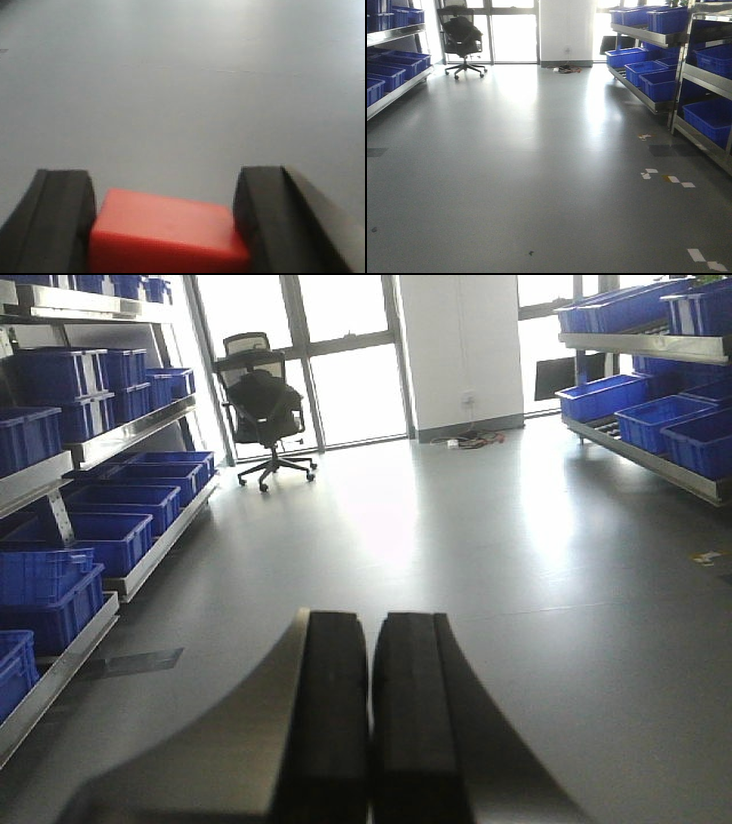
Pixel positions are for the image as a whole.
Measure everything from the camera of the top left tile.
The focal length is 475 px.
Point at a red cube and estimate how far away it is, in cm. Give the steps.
Pixel: (167, 254)
Endpoints: (88, 252), (247, 255)
Apparent span = √((247 - 88)² + (255 - 252)²) = 159 px
Physical span ≈ 3.3 cm
Distance = focal length · physical span / apparent span = 475 · 3.3 / 159 = 9.9 cm
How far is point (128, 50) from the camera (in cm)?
224.1
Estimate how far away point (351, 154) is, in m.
1.52
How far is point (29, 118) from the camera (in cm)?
186.6
